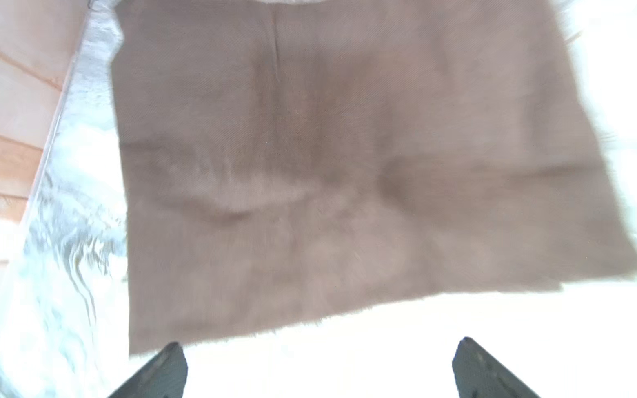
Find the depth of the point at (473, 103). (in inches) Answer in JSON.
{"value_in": 8.2}
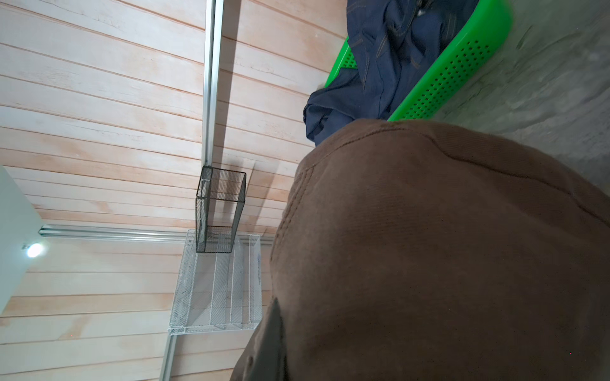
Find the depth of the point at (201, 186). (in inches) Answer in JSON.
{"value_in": 23.1}
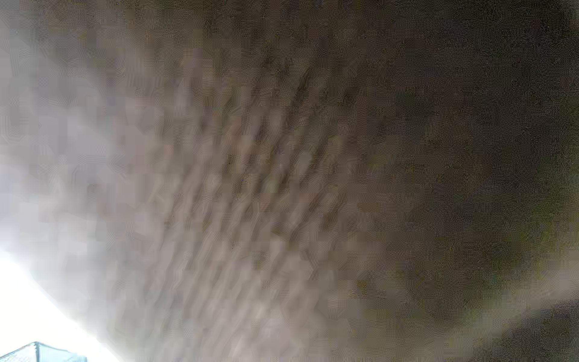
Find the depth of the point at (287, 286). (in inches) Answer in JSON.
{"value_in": 1.8}
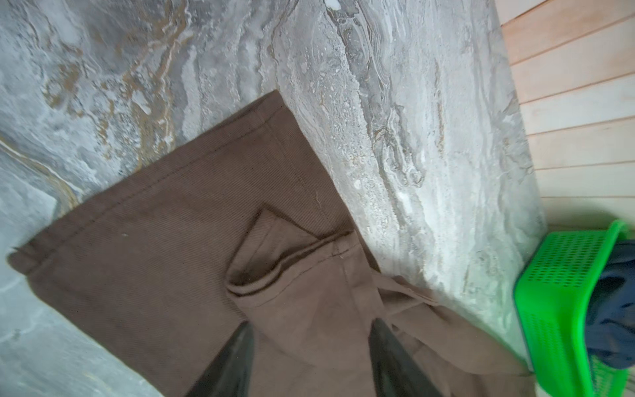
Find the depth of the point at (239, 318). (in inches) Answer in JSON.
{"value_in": 8.1}
